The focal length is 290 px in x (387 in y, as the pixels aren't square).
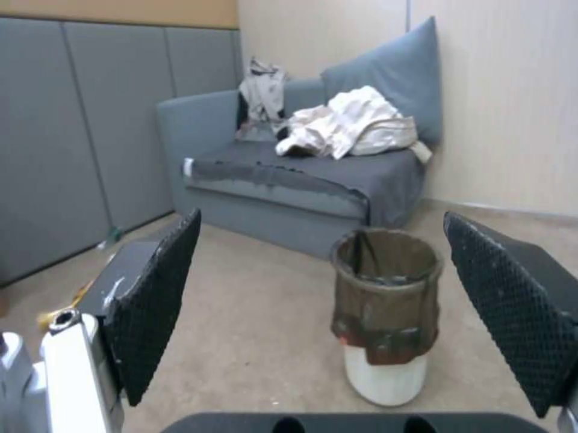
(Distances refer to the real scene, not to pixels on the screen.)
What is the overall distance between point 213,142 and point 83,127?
727mm

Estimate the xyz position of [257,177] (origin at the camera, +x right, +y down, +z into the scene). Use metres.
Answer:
(-0.147, -0.154, 1.378)

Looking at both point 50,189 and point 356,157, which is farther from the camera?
point 50,189

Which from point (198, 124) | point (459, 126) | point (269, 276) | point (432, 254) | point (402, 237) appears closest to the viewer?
point (432, 254)

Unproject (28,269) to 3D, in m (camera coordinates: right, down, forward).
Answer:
(-1.346, 0.185, 1.523)

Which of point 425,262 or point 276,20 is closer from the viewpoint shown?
point 425,262

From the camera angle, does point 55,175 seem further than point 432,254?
Yes

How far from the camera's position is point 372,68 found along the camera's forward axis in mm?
1537

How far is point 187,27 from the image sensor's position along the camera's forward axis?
1.96 meters

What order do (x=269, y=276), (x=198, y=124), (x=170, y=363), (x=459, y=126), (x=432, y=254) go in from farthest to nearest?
(x=198, y=124), (x=459, y=126), (x=269, y=276), (x=170, y=363), (x=432, y=254)

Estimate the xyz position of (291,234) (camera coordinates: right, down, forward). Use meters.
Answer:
(0.011, 0.044, 1.347)

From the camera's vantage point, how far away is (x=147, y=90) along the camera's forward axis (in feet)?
5.99

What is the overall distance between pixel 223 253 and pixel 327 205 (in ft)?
1.87

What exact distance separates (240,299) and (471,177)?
1239 millimetres

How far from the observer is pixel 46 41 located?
145.0 centimetres

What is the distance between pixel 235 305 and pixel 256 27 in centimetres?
164.4

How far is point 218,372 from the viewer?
821mm

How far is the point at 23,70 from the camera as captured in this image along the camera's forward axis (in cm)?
140.5

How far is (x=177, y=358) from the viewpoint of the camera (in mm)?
890

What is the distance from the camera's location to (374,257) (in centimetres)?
80.3

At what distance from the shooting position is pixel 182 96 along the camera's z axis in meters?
1.99

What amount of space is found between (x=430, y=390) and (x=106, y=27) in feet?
6.46

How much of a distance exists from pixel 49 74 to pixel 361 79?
158.8cm
